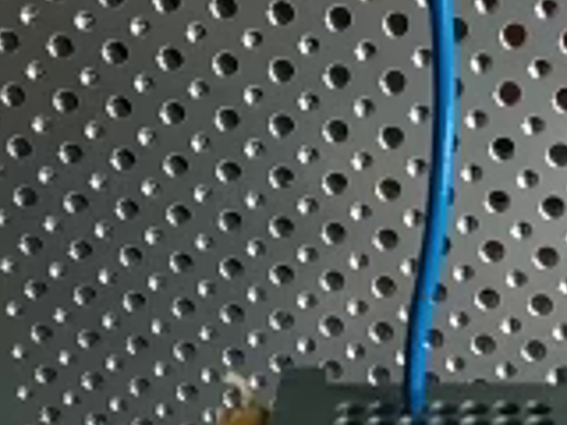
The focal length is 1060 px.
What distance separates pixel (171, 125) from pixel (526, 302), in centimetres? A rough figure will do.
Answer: 15
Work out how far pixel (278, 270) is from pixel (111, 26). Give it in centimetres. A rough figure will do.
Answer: 11
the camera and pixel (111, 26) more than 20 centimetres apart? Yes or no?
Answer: yes
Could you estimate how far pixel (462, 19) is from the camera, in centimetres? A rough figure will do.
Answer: 36
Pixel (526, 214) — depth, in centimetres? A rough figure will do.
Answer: 38
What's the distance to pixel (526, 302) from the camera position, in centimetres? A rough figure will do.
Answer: 39
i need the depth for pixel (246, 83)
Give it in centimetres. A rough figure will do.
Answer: 39
